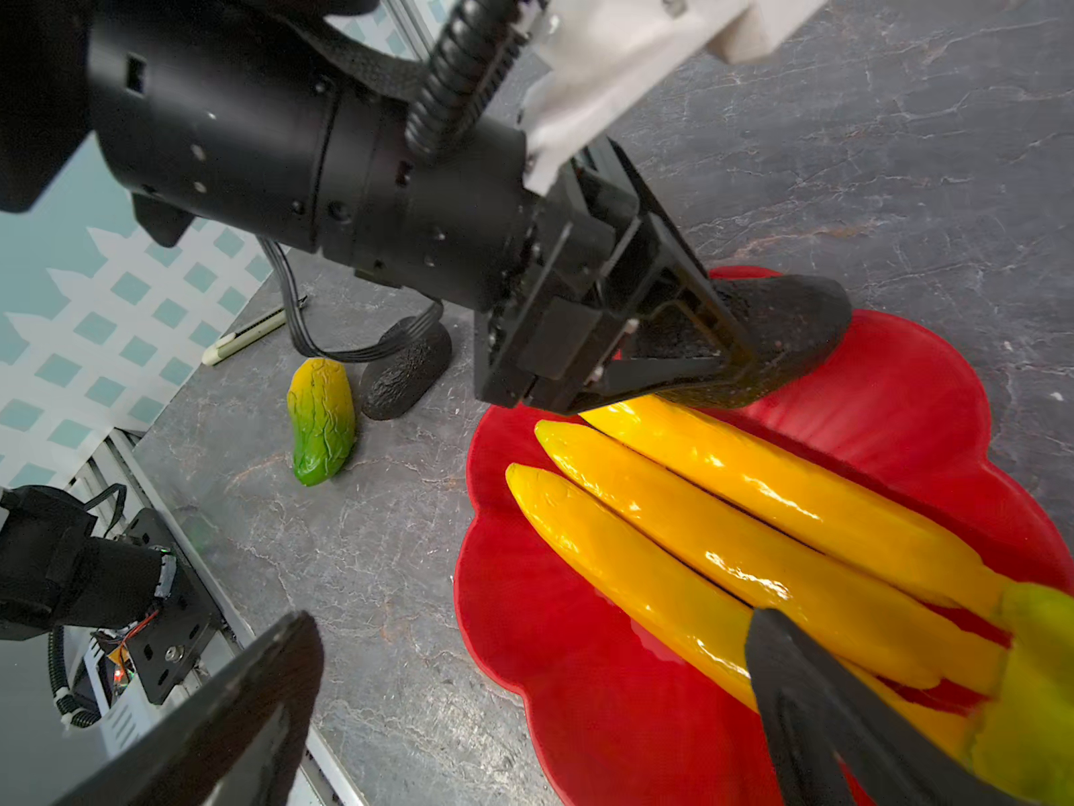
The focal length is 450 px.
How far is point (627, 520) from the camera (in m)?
0.232
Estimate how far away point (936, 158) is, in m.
0.298
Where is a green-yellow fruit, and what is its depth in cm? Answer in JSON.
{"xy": [319, 398], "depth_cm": 38.4}
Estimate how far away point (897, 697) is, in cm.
16.1
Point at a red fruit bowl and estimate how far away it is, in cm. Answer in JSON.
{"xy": [641, 734], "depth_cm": 19.6}
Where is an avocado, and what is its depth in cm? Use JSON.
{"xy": [399, 376], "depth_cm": 36.2}
